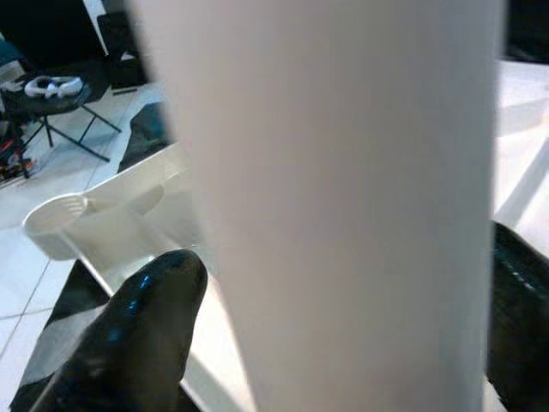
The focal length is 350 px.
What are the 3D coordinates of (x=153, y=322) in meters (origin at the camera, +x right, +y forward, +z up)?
(-0.024, 0.068, -0.024)

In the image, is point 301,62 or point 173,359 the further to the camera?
point 173,359

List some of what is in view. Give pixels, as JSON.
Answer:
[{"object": "leg", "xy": [342, 206]}]

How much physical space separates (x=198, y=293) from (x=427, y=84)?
0.243 feet

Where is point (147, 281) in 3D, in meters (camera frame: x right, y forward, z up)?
(-0.028, 0.075, -0.017)

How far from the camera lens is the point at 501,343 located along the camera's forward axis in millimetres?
67

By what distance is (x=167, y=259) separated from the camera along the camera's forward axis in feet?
0.286

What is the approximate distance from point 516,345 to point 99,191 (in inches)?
9.99

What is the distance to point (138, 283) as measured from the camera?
2.96 inches

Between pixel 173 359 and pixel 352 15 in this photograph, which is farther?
pixel 173 359

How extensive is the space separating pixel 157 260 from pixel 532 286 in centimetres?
8.1

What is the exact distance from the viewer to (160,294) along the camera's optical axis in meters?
0.074

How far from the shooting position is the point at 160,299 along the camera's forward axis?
2.86 inches

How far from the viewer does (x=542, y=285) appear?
0.208ft

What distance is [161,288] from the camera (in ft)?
0.245

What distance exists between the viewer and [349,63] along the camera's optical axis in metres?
0.037
